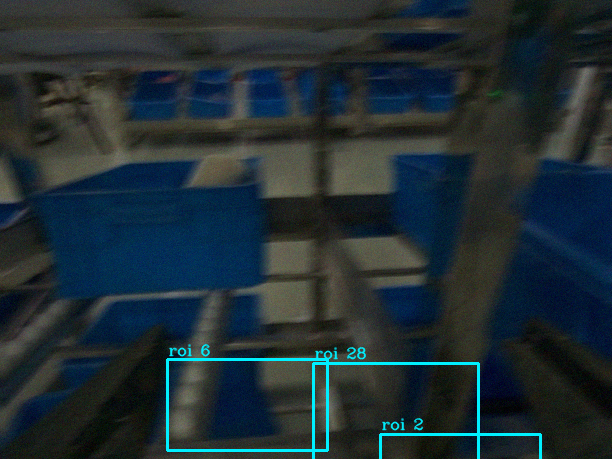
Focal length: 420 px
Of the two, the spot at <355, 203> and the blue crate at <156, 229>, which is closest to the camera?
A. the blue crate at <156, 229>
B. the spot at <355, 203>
A

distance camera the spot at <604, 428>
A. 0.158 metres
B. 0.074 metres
B

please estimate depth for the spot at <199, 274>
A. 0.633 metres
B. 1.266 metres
A

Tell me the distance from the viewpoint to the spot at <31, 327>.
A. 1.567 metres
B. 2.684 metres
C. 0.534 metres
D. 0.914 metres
C

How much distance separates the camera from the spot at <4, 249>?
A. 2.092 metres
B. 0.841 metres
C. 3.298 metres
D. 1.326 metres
B

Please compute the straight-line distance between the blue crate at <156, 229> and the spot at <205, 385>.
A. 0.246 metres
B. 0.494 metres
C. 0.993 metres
A

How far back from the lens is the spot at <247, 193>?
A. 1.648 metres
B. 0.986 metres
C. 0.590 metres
C

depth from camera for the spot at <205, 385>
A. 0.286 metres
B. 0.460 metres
B

